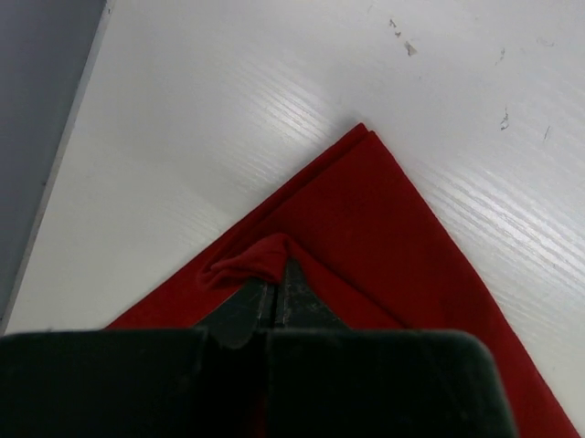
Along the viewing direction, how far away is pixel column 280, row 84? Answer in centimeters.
16.7 centimeters
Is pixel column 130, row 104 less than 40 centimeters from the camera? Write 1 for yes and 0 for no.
1
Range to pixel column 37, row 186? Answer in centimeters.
22.4 centimeters
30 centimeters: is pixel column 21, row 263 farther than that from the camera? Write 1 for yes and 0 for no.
0
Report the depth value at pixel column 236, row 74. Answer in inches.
6.6 inches
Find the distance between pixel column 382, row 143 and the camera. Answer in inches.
6.6 inches
